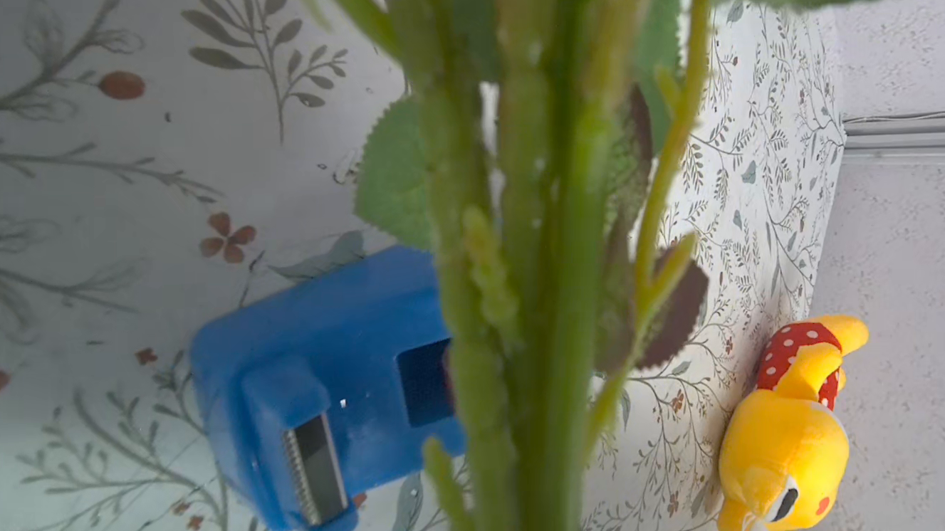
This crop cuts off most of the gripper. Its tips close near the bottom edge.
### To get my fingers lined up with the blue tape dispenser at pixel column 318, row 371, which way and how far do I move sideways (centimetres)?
Left: 5.3 centimetres

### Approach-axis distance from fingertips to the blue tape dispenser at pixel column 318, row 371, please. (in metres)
Around 0.028 metres

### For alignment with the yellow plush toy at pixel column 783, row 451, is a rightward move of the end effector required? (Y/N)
Y

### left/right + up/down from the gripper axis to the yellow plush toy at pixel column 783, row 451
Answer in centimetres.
Right: 17.5 centimetres and down: 18.3 centimetres

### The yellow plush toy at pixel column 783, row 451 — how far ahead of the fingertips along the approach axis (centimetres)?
Around 18.1 centimetres

